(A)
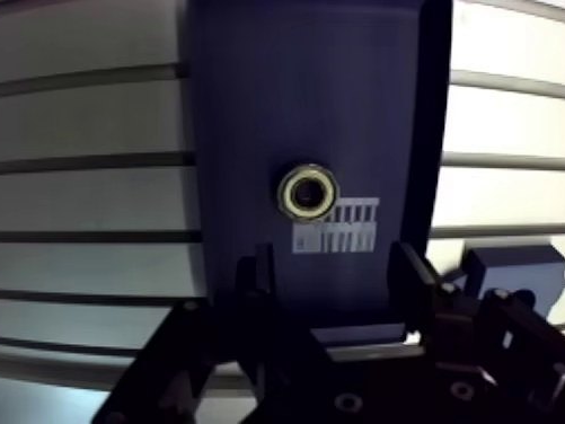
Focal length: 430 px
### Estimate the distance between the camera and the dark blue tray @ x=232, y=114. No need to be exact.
Close to 22 centimeters.

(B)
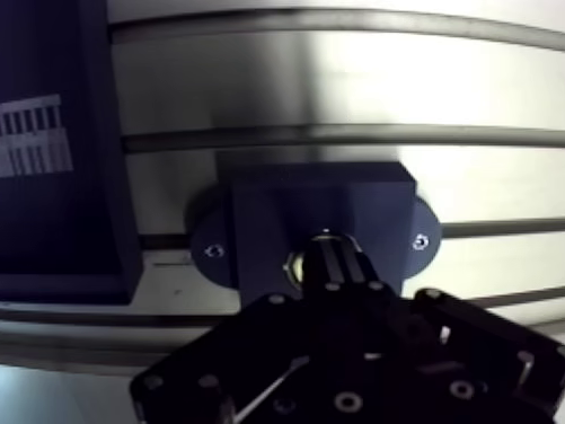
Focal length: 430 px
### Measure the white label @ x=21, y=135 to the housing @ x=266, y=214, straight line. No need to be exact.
About 12 centimeters.

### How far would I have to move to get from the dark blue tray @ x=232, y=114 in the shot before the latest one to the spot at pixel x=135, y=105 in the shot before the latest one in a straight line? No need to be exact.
About 5 centimeters, straight-line.

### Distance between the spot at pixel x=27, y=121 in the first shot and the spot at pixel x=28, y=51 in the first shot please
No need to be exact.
Just about 4 centimeters.

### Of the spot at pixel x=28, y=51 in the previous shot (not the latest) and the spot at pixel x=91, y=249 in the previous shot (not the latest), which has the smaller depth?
Going with the spot at pixel x=28, y=51 in the previous shot (not the latest).

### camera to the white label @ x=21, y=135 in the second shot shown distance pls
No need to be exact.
Looks like 17 centimeters.

